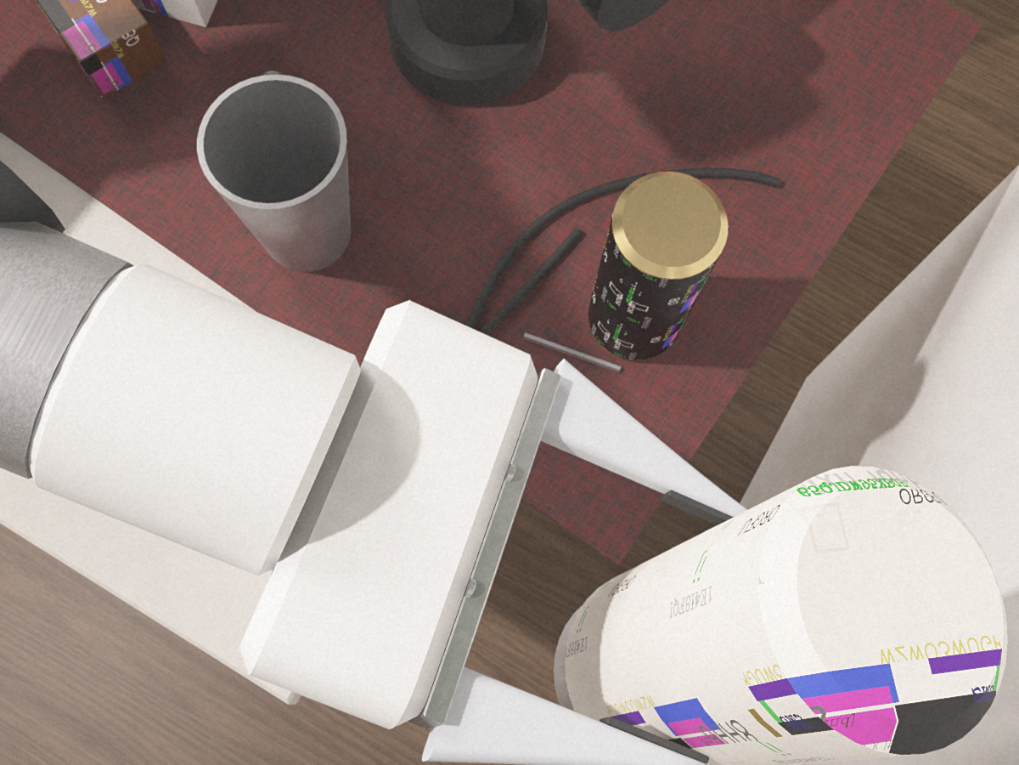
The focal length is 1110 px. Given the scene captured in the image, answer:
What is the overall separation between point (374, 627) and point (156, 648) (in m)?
1.067

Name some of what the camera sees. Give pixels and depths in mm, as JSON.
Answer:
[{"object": "cup", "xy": [281, 162], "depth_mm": 611}]

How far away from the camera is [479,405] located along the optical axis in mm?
304

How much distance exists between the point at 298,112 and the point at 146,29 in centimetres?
13.5

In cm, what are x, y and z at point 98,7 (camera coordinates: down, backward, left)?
(-21.4, -63.2, 23.5)

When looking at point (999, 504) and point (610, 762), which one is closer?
point (610, 762)

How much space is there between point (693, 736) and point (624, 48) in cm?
48.7

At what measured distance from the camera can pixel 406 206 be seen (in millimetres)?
646

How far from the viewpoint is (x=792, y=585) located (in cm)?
24.2

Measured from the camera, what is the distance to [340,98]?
0.665 metres

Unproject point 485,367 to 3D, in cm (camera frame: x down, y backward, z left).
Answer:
(-0.4, -30.9, 0.7)

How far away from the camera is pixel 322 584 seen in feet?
0.898

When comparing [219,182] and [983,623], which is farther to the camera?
[219,182]

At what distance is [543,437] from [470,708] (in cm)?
8.0

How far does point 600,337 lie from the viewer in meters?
0.611

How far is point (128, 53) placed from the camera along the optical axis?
642 millimetres

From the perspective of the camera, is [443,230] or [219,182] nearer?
[219,182]

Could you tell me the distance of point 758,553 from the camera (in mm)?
250
